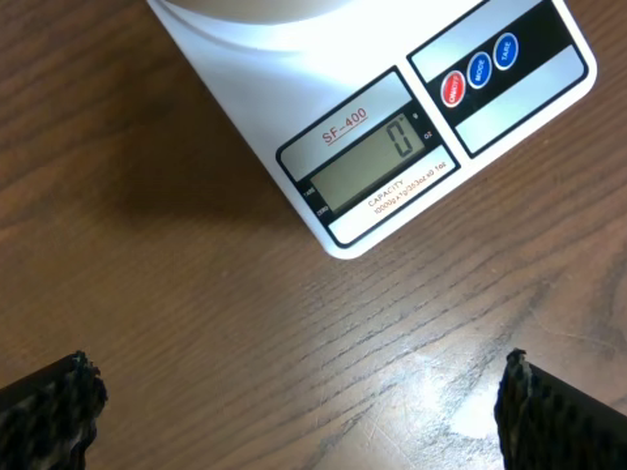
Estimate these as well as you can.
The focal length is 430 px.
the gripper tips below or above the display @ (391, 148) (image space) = Below
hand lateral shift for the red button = Right by 7 centimeters
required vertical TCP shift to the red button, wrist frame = Up by 5 centimeters
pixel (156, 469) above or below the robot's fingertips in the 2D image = Below
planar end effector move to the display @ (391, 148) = Right by 4 centimeters and up by 2 centimeters
